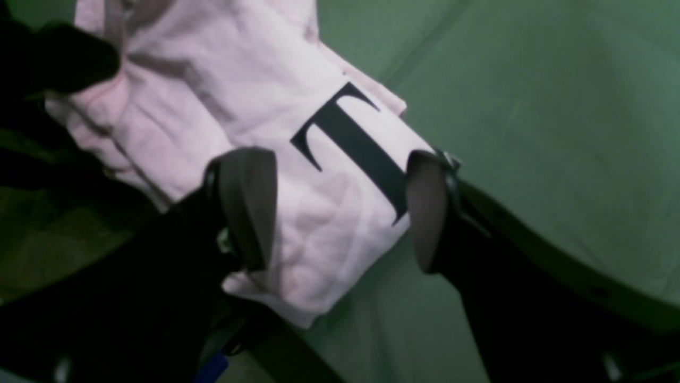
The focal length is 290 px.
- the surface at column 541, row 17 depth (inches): 8
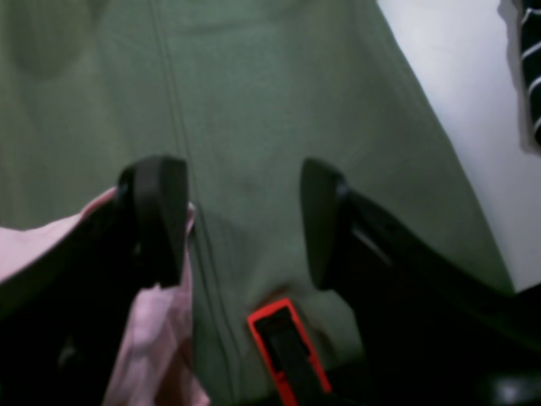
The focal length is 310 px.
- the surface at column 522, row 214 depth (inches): 9
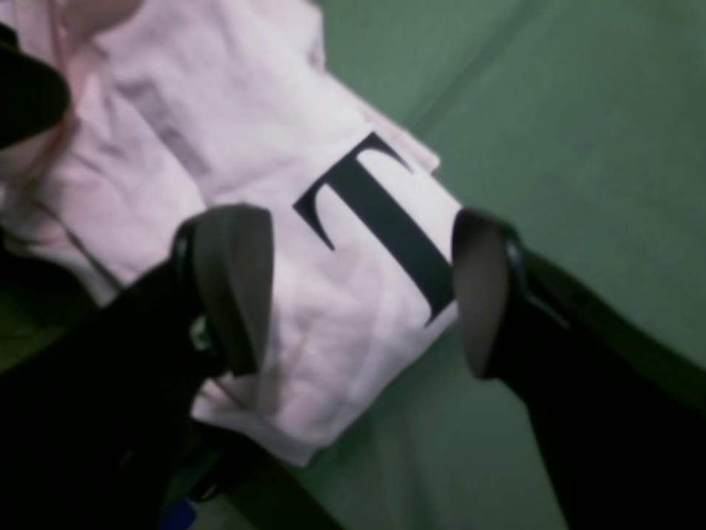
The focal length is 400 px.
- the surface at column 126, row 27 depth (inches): 8
